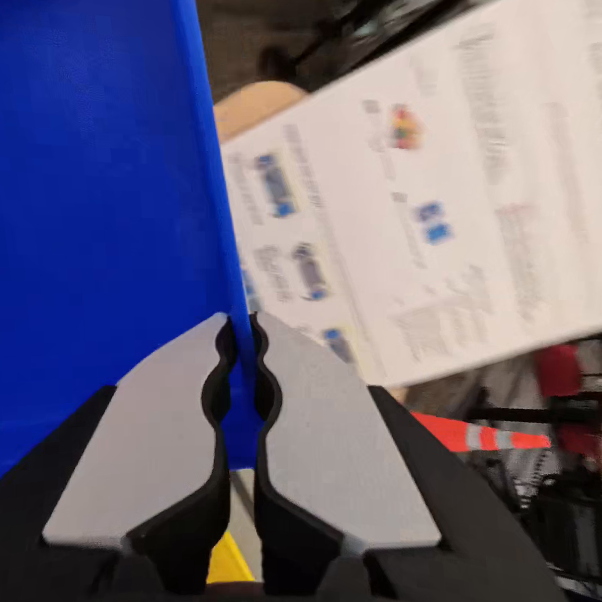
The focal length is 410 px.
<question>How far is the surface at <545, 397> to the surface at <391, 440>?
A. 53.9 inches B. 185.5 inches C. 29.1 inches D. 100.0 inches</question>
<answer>B</answer>
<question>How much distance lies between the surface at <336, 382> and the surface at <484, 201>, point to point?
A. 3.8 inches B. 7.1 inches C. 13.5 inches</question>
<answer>C</answer>
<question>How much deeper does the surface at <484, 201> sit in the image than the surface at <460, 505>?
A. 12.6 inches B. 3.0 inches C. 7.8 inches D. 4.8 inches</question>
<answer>A</answer>
